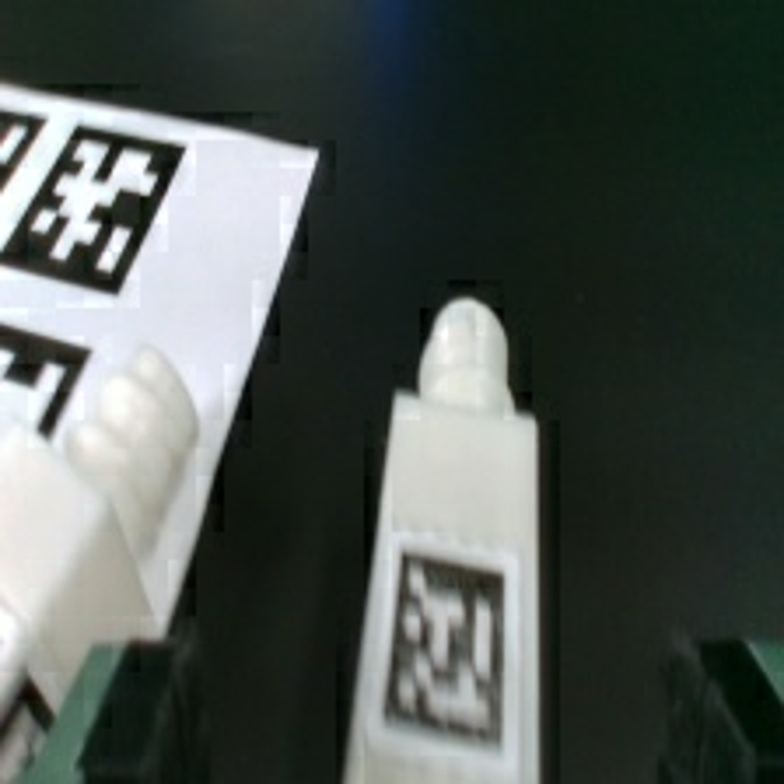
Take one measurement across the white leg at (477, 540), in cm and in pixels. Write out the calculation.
Physical span ≈ 3.1 cm
Edge pixels: (376, 540), (537, 540)
Apparent span = 537 − 376 = 161 px
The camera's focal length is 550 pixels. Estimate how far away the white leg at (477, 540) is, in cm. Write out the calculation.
Depth = focal length × physical span ÷ apparent span = 550 × 3.1 ÷ 161 = 10.6 cm
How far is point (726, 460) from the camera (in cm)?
15.0
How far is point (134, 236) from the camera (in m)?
0.193
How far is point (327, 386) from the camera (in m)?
0.163
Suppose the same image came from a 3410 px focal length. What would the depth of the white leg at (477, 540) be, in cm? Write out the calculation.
Depth = focal length × physical span ÷ apparent span = 3410 × 3.1 ÷ 161 = 65.7 cm
